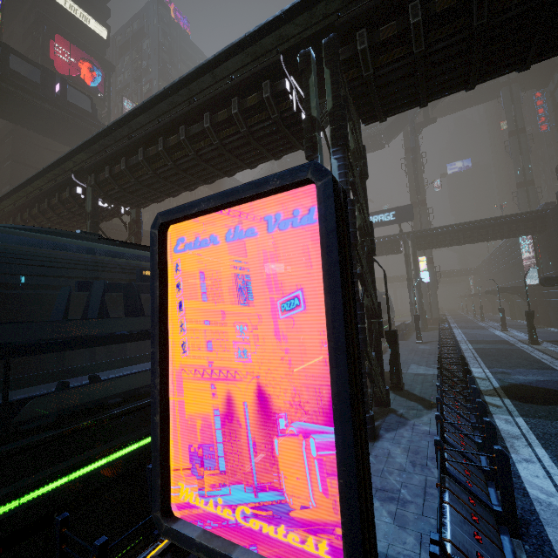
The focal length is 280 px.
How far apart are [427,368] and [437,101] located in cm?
4323

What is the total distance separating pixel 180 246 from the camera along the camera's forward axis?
12.2 ft

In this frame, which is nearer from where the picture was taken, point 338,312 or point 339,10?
point 338,312

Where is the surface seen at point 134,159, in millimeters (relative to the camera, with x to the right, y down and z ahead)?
(-6695, -5522, 12945)

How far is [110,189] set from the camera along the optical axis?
1475 cm

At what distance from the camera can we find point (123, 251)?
575 centimetres

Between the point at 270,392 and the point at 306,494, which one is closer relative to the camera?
the point at 306,494

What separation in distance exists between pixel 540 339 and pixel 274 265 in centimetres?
2534

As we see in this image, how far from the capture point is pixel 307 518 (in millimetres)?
4836

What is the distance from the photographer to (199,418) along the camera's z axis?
5.73m

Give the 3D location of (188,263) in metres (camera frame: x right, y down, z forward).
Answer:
(-2.40, -0.41, 7.41)

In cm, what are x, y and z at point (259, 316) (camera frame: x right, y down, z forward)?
(-67, 126, 951)

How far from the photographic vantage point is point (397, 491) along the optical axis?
5.40 m

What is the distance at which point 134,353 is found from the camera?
54.7 ft

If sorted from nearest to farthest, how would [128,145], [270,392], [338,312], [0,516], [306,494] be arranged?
1. [338,312]
2. [0,516]
3. [306,494]
4. [270,392]
5. [128,145]

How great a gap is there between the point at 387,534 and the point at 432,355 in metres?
16.9

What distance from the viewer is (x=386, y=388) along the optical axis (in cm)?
970

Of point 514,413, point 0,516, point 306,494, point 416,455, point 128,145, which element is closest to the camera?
point 0,516

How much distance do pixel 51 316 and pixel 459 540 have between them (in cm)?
746

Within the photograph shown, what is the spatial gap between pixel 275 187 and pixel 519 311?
182 ft

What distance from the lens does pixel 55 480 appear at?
3557mm

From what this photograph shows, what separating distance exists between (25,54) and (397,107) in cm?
5085

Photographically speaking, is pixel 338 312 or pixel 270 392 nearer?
pixel 338 312
